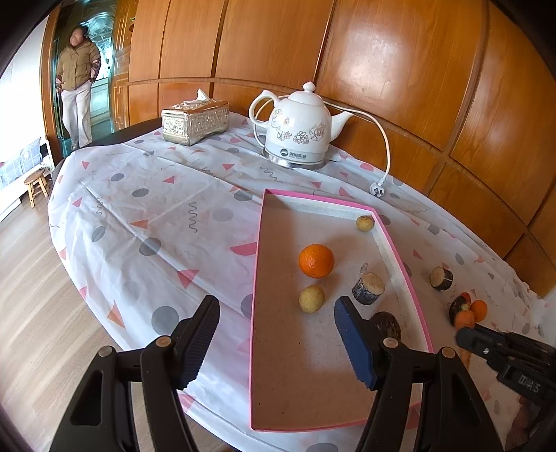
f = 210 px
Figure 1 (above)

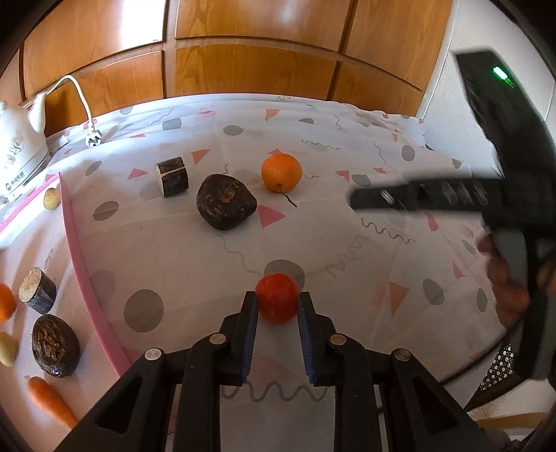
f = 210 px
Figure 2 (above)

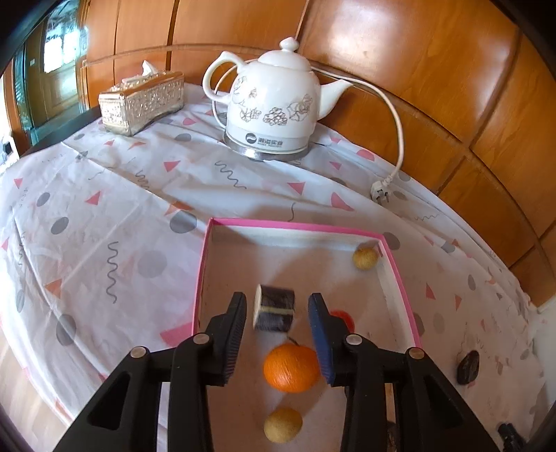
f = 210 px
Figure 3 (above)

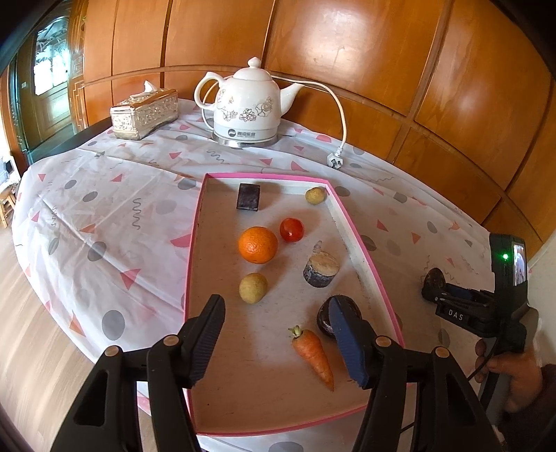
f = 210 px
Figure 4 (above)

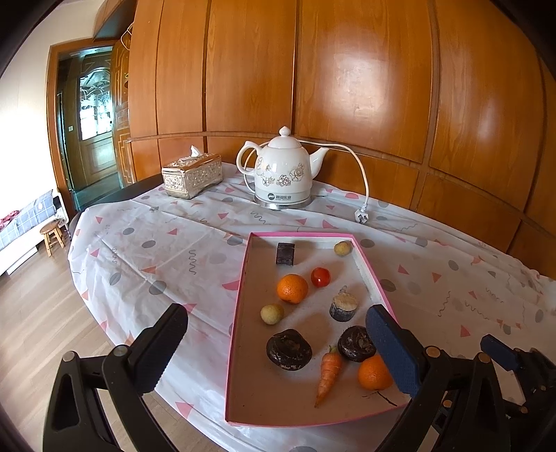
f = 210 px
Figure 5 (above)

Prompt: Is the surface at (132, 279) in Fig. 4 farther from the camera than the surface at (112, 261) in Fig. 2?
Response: yes

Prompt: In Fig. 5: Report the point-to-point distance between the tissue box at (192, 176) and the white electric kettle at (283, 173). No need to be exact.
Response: 274 millimeters

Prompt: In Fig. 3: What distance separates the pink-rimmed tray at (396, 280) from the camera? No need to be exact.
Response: 192 millimeters

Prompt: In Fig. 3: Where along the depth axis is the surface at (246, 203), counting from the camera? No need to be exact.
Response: 244 millimeters

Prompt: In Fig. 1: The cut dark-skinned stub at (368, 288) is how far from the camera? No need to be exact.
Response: 215 millimeters

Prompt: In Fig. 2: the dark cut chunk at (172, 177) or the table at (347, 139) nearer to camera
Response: the dark cut chunk

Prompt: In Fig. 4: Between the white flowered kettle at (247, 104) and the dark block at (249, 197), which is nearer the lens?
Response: the dark block

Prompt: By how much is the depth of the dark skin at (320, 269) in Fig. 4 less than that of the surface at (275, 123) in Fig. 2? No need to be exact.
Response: 111 millimeters

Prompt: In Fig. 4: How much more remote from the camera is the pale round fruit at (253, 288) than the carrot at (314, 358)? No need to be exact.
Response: 28 millimeters

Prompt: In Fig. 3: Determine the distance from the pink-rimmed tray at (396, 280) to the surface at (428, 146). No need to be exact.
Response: 313 millimeters

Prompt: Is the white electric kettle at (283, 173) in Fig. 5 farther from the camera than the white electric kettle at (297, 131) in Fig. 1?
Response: yes

